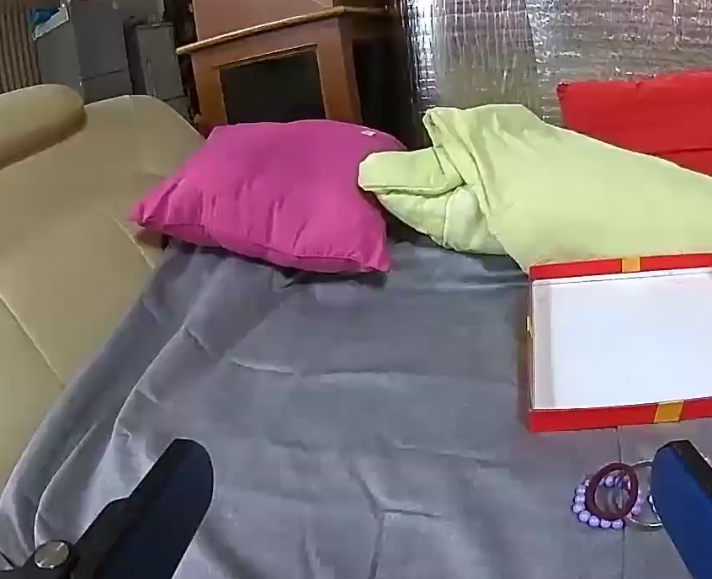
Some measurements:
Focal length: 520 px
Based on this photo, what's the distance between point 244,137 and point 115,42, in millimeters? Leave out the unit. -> 3928
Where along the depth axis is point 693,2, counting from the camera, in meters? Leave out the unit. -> 0.839
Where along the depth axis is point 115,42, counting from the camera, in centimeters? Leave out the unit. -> 373.5
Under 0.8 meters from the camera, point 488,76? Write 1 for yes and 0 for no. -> 0
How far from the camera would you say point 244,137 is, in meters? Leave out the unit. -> 0.846
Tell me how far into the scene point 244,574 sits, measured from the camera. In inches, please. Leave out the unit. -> 14.5
